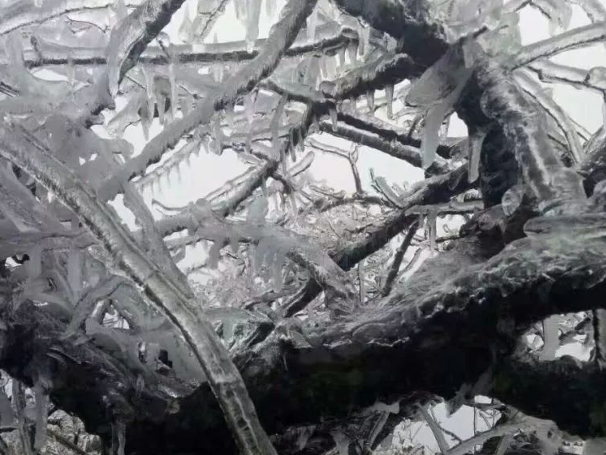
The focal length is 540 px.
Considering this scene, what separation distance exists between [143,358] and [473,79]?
777 mm

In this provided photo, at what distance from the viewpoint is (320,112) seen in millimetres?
1151

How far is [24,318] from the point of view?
2.65 ft

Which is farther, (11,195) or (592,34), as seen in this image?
(592,34)

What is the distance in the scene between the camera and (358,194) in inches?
75.1

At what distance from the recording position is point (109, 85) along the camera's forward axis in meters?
0.80

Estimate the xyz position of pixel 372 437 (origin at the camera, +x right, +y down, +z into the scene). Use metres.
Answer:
(0.14, 0.42, 1.06)

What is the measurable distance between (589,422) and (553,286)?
0.69 ft

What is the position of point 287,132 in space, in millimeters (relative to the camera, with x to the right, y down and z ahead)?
(-41, -234, 1364)

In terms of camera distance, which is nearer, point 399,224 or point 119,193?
point 119,193

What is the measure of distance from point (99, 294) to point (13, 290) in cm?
14

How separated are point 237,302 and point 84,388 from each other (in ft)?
3.14

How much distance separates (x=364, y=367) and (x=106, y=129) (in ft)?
3.16

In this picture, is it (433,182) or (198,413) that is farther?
(433,182)

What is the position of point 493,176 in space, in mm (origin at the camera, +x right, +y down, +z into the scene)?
(355, -94, 1038)

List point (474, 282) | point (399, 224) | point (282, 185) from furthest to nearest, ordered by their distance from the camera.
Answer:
point (282, 185)
point (399, 224)
point (474, 282)

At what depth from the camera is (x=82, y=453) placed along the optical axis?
1.19m

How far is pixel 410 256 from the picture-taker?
254 centimetres

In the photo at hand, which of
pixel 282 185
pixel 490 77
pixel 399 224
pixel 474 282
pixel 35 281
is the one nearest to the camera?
pixel 474 282

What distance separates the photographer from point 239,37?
1639mm

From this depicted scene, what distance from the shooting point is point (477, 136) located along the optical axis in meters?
1.04

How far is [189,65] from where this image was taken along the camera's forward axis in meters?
1.09

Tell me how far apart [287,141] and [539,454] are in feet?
3.08
